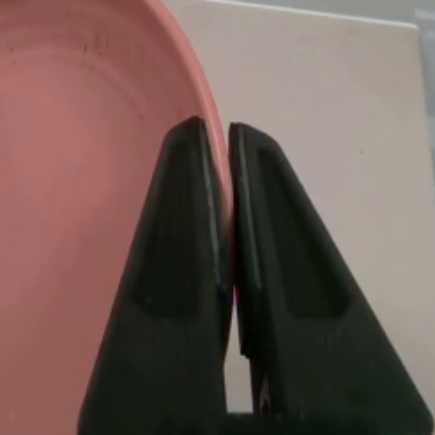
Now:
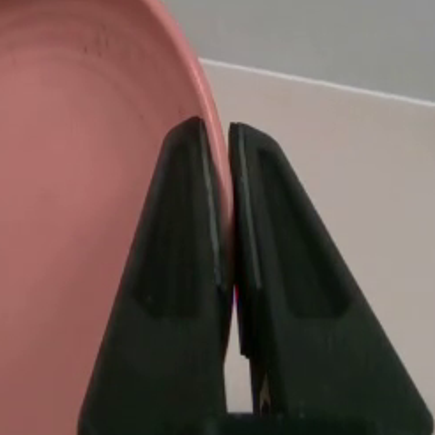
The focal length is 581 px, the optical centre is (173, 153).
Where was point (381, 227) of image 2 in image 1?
[293, 141]
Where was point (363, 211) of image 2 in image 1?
[276, 127]
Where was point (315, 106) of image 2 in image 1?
[230, 27]
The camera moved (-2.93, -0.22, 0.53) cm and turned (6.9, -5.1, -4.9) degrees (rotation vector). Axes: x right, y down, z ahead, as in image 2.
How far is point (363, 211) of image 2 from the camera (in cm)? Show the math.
Same point in image 1: (276, 127)
Lens distortion: small
Corrected for the turn = (276, 127) rotated by (-6.9, 5.1, 4.9) degrees = (330, 209)
Disparity in x = 330 - 363 = -33 px
Pixels from centre = 330 - 173 = 157 px
Depth = (focal length * move right - pixels from centre * move ahead) / disparity = (581 * (-2.93) - 157 * 0.53) / (-33) = (-1702.33 - 83.21) / (-33) = -1785.54 / (-33) = 54.1 cm
